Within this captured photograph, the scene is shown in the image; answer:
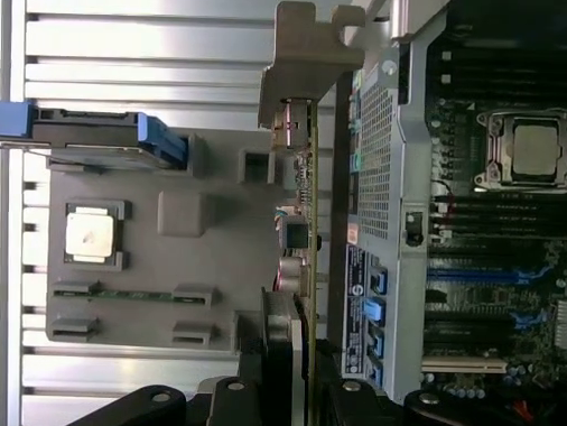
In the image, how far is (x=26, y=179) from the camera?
0.412 meters

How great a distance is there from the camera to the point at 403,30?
0.259 metres

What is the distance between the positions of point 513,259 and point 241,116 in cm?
28.6

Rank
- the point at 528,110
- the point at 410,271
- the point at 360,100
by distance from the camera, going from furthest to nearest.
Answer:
the point at 528,110, the point at 360,100, the point at 410,271

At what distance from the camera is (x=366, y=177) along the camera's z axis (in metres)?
0.345

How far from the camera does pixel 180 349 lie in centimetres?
39.1

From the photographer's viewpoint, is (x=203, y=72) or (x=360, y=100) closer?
(x=360, y=100)

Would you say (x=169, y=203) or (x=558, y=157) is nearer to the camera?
(x=169, y=203)

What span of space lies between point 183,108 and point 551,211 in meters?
0.355

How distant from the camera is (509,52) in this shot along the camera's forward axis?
40.5cm

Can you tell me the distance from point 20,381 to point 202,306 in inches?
8.01

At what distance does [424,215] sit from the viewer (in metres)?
0.256

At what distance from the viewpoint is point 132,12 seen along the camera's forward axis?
41.3 centimetres

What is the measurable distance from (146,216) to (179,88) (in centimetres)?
12.7

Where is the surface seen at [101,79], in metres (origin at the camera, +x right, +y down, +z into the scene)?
(-0.174, -0.128, 0.414)

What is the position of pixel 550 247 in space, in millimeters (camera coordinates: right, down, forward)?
(246, 32, 413)

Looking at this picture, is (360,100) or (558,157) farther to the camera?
(558,157)

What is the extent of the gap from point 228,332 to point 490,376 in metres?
0.246

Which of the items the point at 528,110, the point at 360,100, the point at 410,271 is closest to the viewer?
the point at 410,271

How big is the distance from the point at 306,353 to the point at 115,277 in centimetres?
32.2

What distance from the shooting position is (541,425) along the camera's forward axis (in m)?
0.363

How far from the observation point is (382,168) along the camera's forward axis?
29.7cm

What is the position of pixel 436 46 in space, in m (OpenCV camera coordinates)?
(0.135, -0.147, 0.395)
